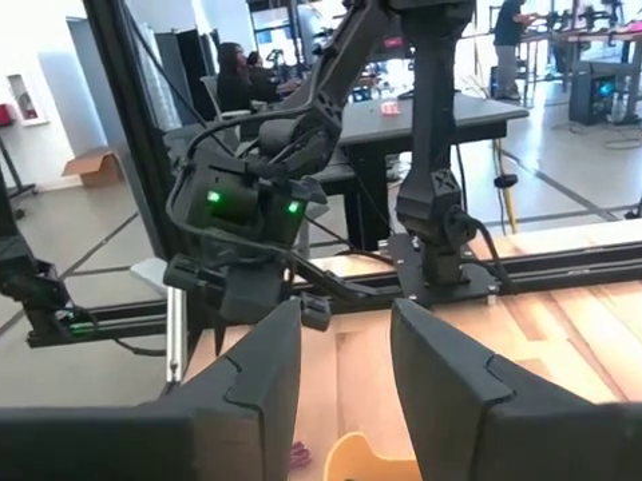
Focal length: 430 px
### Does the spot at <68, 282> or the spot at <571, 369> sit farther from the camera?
the spot at <68, 282>

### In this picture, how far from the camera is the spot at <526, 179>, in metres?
around 3.32 m

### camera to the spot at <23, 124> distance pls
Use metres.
around 4.78 m

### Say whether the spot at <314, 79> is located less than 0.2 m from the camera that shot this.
no

